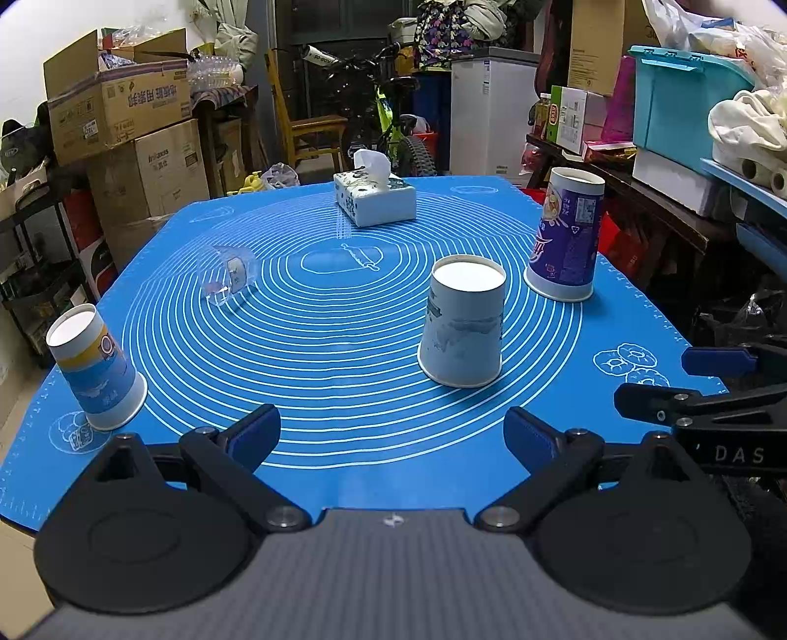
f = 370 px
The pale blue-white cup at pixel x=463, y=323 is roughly 5.3 cm across.
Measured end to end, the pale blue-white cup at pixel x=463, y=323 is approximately 9.6 cm.
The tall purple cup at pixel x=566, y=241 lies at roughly 31.9 cm from the camera.
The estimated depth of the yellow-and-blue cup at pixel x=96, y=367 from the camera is 20.1 cm.
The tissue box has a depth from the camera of 47.8 cm.
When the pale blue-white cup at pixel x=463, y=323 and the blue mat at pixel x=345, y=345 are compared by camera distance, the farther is the blue mat.
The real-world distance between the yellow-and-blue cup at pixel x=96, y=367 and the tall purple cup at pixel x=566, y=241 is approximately 41.4 cm.
